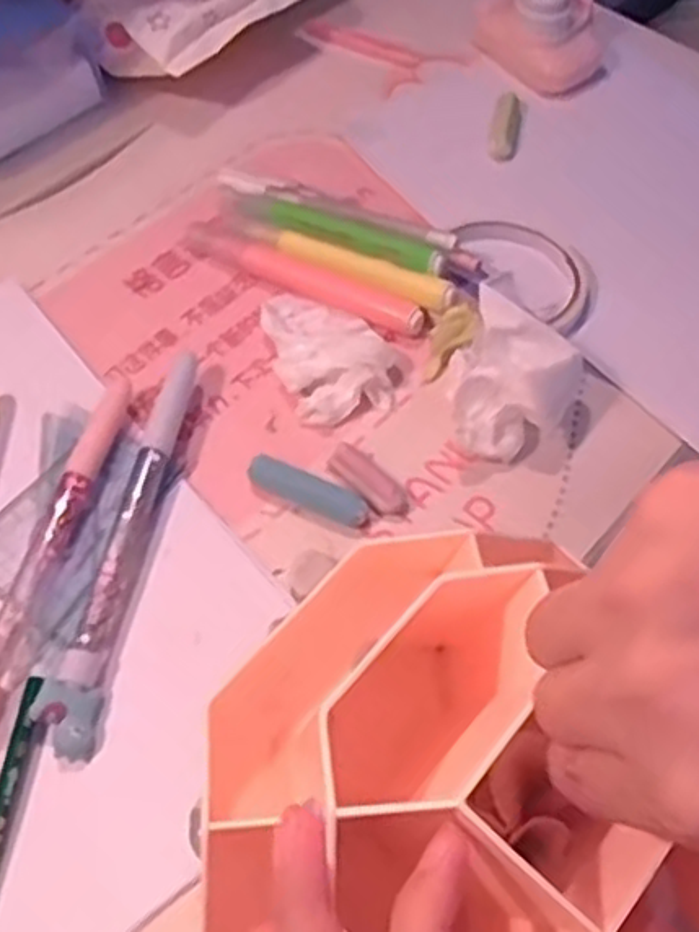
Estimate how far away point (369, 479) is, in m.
0.412
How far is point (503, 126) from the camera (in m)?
0.544
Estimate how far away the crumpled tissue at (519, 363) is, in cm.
42.6
